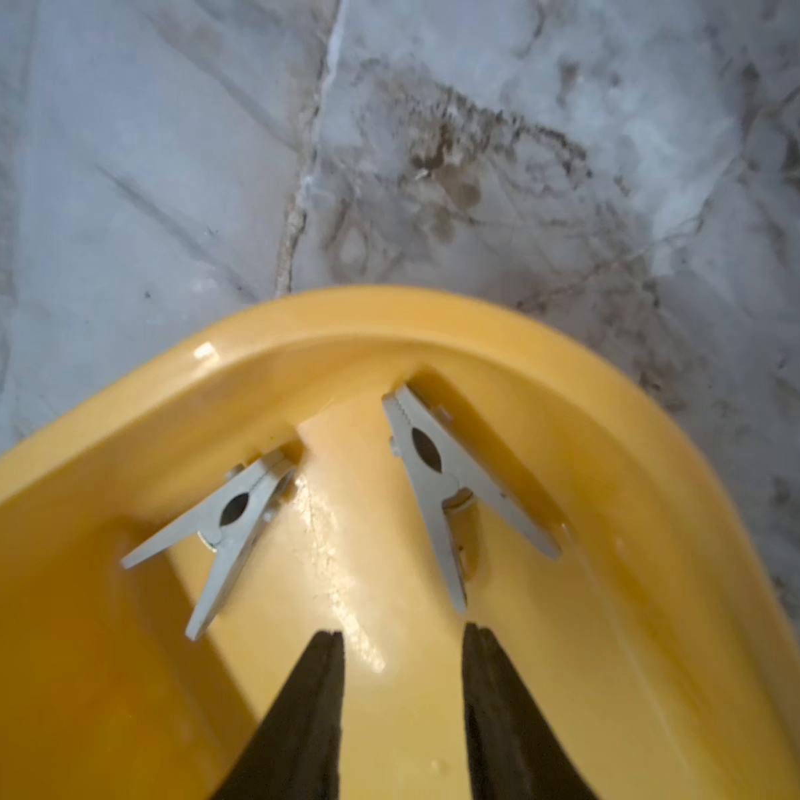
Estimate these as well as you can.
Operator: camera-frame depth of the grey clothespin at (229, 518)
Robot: 12.0 centimetres
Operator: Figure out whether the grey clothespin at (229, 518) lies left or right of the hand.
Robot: left
